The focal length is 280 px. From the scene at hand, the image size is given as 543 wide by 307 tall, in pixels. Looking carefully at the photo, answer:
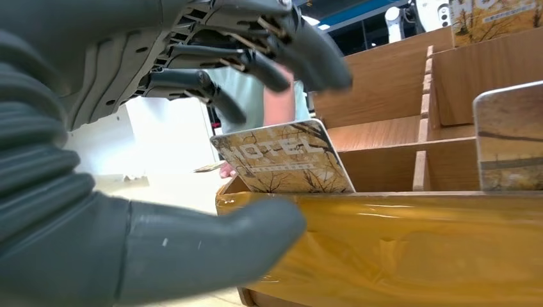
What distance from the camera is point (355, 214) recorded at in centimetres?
9.9

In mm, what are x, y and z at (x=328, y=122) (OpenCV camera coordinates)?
(49, -29, 242)

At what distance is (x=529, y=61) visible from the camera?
0.149 m

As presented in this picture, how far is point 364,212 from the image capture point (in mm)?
97

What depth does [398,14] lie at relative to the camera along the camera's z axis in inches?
68.08

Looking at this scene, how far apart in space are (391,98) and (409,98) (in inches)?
0.49

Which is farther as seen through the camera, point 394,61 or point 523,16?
point 394,61

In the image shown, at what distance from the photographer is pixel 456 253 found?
8.3cm

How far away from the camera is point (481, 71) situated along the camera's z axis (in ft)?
0.526

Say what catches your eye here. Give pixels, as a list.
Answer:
- room key card (285, 158)

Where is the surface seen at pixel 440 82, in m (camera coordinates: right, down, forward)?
(0.105, -0.046, 0.172)

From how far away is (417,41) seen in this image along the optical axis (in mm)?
192

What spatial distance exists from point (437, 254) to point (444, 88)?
0.413 ft

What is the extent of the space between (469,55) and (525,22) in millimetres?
27

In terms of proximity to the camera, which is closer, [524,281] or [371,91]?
[524,281]

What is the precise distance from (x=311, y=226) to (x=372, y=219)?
25mm

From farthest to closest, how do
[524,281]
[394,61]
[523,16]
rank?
[394,61], [523,16], [524,281]

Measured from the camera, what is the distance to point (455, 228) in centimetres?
8.2
